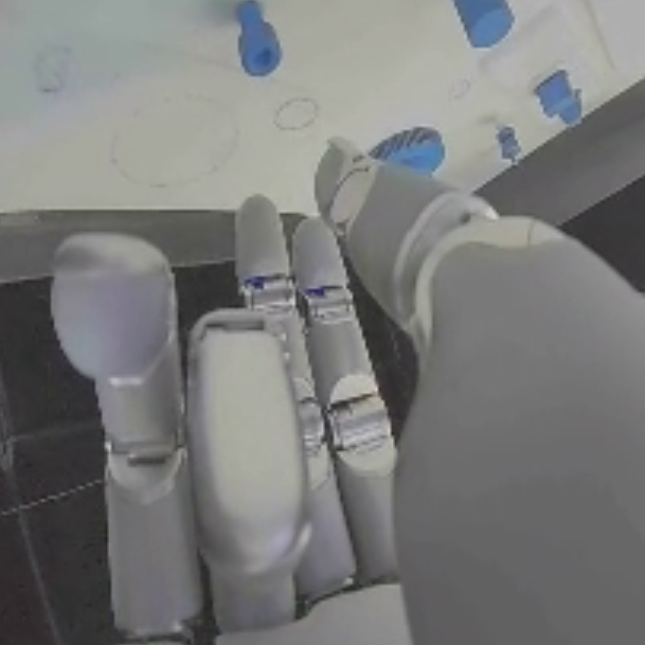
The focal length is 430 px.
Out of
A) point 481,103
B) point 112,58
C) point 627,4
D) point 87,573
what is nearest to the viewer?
point 112,58

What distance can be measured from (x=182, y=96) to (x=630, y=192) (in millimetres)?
751

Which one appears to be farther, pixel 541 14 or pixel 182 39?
pixel 541 14

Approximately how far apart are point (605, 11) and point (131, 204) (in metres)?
0.287

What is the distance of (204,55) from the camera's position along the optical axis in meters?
0.164

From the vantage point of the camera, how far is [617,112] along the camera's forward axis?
1.069 feet

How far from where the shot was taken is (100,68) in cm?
14.9

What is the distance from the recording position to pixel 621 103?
30.6 cm

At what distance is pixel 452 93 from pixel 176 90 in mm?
159

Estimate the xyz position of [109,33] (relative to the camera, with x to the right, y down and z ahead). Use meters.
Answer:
(-0.081, -0.081, 0.137)

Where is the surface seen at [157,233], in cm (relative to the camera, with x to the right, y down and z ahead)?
(-11.2, -4.6, 28.0)

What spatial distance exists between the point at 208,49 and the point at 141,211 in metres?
0.114

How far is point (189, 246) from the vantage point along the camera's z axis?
313 millimetres

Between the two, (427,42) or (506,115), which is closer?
(427,42)

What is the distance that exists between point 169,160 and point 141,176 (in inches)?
0.70

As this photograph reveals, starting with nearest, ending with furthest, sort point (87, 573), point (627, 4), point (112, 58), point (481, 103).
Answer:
point (112, 58) → point (627, 4) → point (481, 103) → point (87, 573)

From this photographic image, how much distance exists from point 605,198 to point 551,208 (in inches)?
6.93

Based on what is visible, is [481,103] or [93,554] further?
[93,554]

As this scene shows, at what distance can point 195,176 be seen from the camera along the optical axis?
0.789ft

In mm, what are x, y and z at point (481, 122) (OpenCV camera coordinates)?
(109, -117, 278)

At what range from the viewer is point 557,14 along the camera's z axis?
18.2cm

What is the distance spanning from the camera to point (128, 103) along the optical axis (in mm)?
172

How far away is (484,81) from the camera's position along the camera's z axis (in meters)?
0.232
